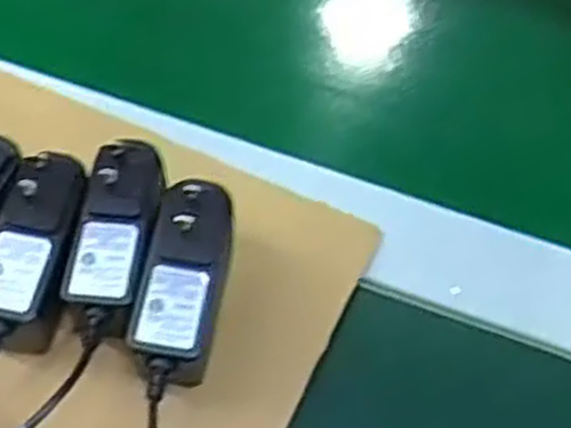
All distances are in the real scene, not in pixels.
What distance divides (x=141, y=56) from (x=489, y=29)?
2.784ft

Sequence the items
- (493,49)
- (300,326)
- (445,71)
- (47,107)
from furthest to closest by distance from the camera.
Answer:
(445,71), (493,49), (47,107), (300,326)

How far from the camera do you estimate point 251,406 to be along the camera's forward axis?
34.4 cm

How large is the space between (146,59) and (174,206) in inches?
69.91

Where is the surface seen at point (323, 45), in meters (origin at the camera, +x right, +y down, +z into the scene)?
(0.085, -0.375, 1.933)

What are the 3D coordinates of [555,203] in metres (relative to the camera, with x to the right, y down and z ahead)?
(0.523, -0.020, 1.704)

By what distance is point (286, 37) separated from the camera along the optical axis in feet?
6.187

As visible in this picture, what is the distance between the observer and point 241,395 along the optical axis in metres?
0.346

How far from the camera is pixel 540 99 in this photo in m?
1.603

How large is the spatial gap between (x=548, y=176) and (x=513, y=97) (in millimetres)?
166

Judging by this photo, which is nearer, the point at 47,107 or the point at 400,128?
the point at 47,107

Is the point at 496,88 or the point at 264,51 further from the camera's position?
the point at 264,51

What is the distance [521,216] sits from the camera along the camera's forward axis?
1.814 m

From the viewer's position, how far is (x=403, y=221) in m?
0.394

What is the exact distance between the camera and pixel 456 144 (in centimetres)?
190.1

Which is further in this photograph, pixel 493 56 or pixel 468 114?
pixel 468 114

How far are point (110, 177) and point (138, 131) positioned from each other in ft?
0.317

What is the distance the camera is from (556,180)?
166.8cm

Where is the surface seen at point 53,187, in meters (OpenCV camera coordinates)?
(-0.090, -0.010, 0.342)

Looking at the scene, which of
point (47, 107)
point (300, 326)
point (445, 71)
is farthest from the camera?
point (445, 71)

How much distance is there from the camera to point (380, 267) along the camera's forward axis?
38.4cm

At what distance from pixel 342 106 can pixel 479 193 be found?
0.377m

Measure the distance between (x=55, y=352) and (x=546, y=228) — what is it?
59.85 inches
